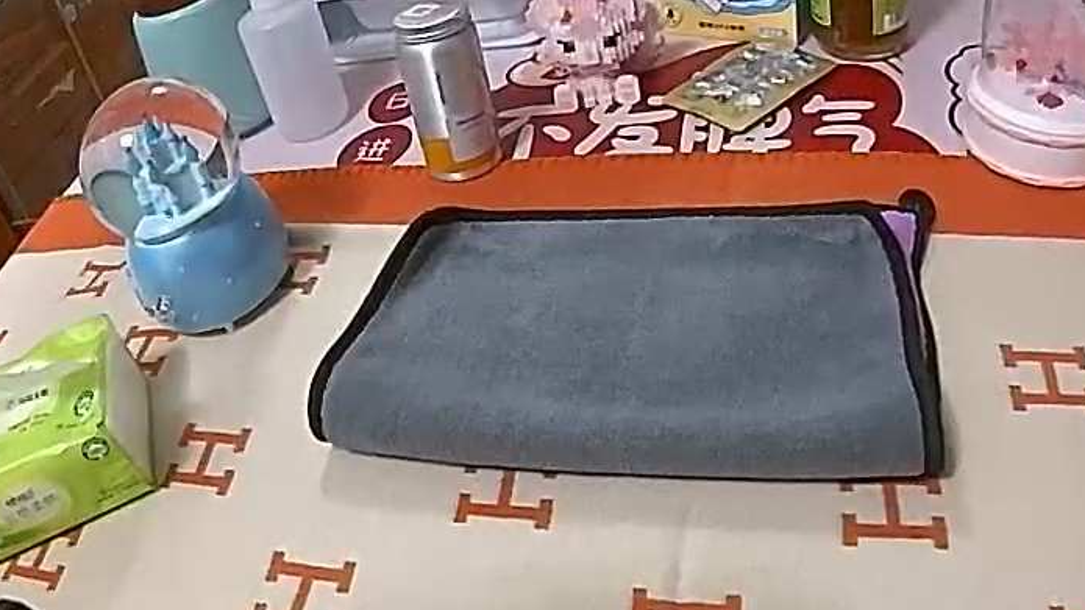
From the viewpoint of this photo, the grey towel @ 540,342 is 482 mm away.
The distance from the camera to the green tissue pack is 414 mm.
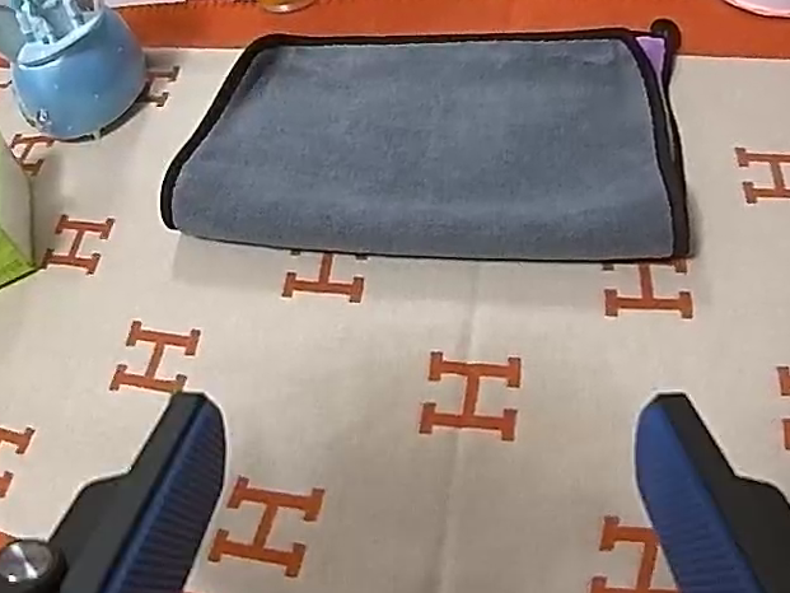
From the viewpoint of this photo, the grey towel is 458 mm away.
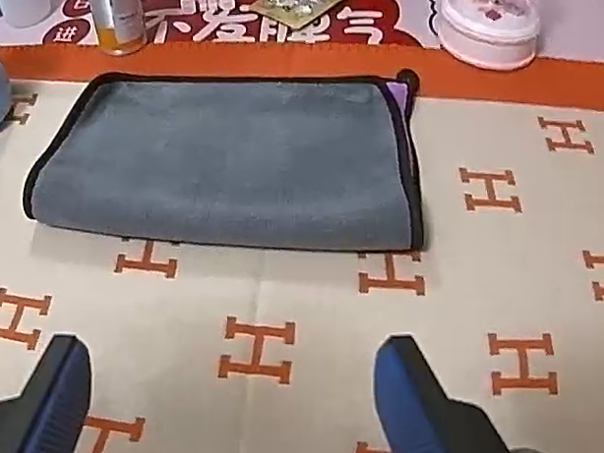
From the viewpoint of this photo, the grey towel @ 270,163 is 468 mm away.
